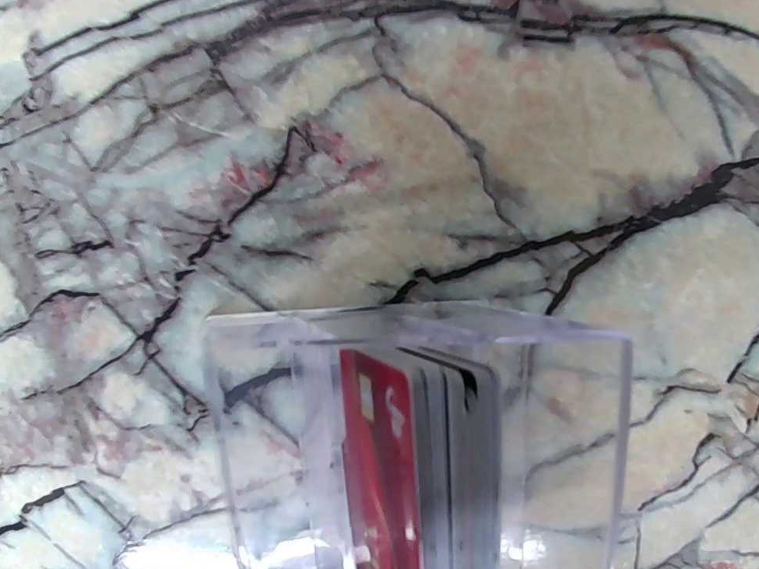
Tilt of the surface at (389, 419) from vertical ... 25°
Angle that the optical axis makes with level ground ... 87°
